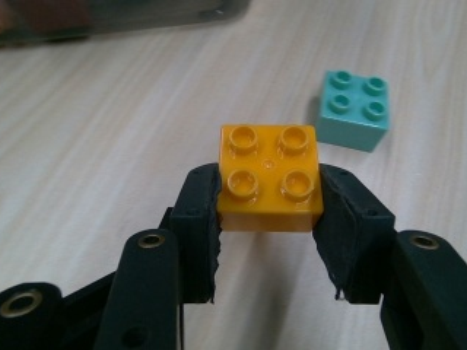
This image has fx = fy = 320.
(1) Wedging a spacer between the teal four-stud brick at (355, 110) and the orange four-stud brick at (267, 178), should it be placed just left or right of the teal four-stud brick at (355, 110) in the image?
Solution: left
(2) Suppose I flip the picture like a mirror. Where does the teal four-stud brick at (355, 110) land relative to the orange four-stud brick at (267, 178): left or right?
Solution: left
